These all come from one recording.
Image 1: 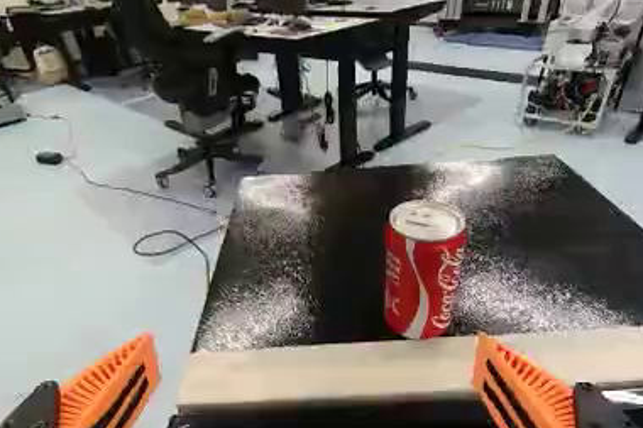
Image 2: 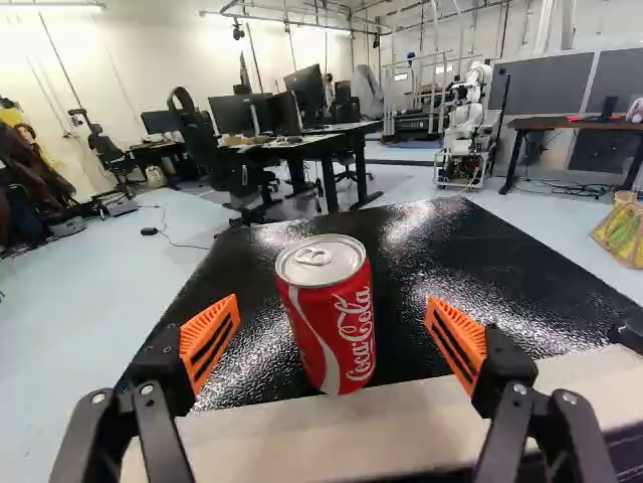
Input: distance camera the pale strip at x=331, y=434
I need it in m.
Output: 0.153 metres
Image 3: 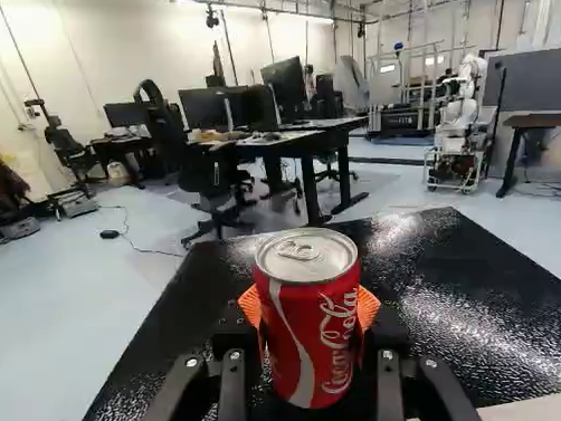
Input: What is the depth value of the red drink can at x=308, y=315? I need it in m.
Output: 0.136 metres
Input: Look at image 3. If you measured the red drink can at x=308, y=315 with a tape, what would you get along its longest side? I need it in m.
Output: 0.114 metres
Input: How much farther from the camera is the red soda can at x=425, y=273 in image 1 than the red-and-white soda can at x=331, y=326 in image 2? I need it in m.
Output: 0.157 metres
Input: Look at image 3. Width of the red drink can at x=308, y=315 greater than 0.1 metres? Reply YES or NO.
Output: NO
